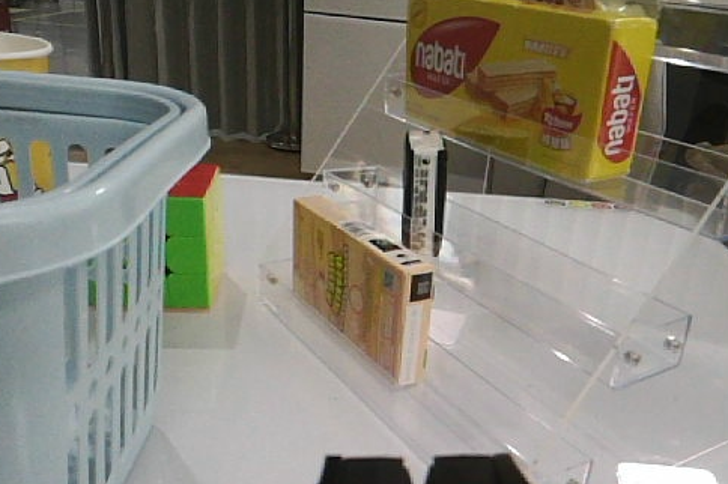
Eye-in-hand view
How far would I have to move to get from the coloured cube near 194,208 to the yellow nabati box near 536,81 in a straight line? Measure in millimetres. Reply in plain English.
Taking depth into account, the coloured cube near 194,208 and the yellow nabati box near 536,81 are 250 millimetres apart.
